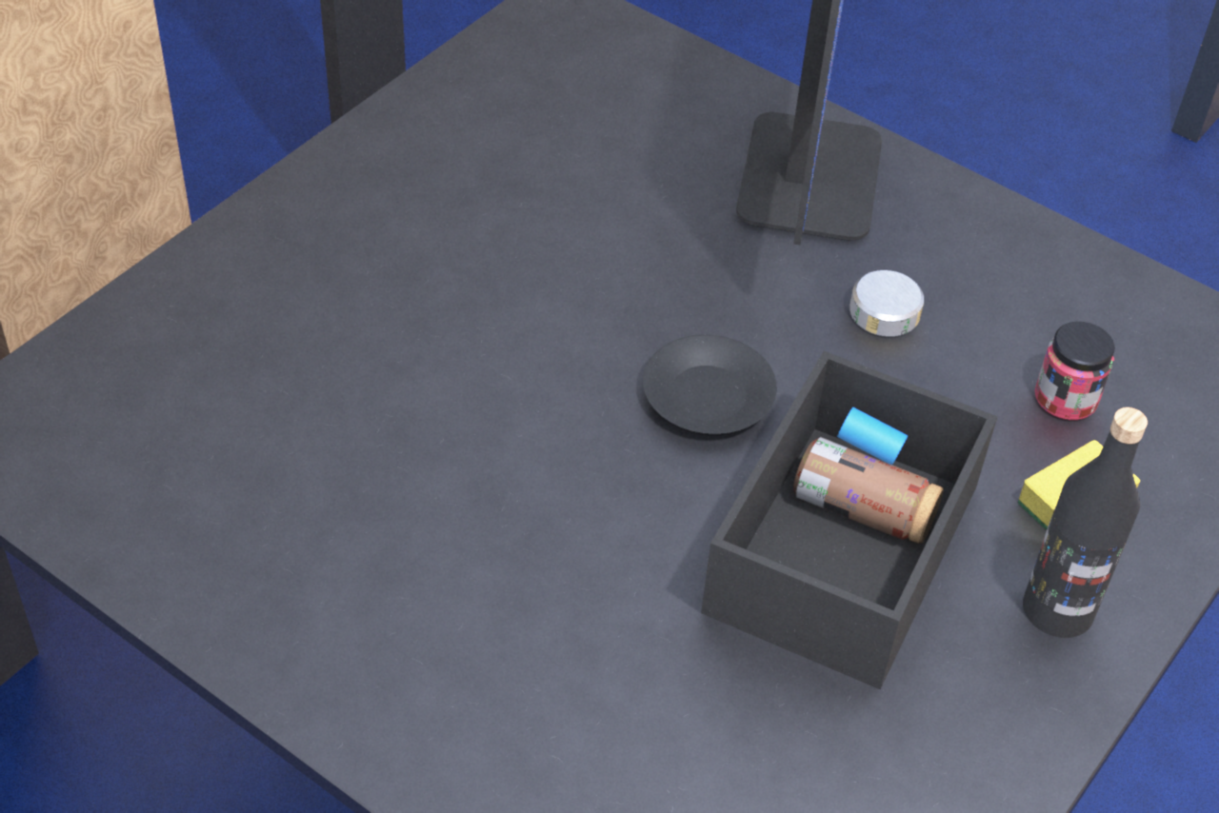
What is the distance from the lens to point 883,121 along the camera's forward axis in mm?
3605

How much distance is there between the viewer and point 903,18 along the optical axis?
3831 mm

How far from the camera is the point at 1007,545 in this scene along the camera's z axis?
6.562ft

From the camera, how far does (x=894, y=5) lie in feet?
12.67

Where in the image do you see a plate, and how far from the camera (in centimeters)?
(709, 384), 213.4 centimeters

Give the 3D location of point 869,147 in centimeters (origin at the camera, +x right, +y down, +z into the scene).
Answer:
(34.1, -34.0, 241.9)

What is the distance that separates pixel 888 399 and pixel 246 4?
2.20 meters

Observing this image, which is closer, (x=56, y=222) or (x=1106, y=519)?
(x=1106, y=519)

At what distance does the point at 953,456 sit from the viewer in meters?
2.02

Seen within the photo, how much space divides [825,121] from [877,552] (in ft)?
2.33

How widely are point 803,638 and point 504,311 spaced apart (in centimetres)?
57.9

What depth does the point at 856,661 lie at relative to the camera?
1855mm

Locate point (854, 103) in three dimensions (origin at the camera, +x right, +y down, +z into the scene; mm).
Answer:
(483, -598, 3639)

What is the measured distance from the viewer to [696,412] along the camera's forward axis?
6.901ft

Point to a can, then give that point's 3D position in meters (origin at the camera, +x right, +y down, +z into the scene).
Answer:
[887,303], at (0.329, -0.123, 2.191)

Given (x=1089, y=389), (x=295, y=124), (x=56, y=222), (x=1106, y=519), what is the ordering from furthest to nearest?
(x=295, y=124) → (x=56, y=222) → (x=1089, y=389) → (x=1106, y=519)

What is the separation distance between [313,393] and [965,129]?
1.89 m

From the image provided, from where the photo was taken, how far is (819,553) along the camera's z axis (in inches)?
77.86

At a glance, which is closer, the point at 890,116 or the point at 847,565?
the point at 847,565
